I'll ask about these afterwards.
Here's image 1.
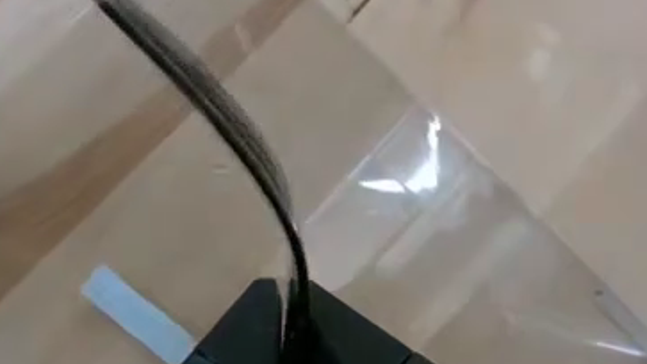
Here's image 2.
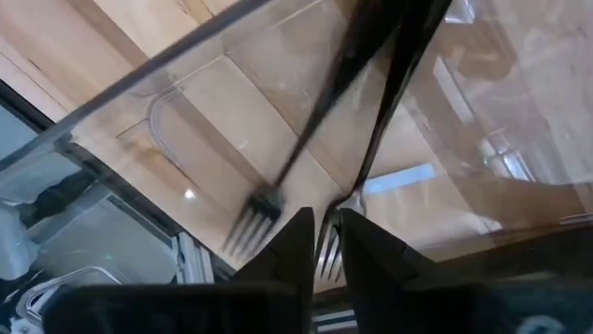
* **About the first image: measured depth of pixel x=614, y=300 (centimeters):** 17
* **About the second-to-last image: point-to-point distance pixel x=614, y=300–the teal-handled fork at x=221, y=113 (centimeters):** 12
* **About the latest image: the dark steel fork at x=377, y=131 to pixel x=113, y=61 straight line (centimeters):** 14
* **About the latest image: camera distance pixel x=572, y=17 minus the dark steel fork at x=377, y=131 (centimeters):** -4
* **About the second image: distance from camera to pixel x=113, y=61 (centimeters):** 16
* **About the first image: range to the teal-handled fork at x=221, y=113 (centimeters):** 15
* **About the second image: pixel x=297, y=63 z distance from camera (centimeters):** 14
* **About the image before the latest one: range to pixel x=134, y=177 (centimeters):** 14
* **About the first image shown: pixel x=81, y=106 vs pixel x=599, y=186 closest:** pixel x=81, y=106
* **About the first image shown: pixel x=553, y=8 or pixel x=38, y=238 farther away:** pixel x=553, y=8
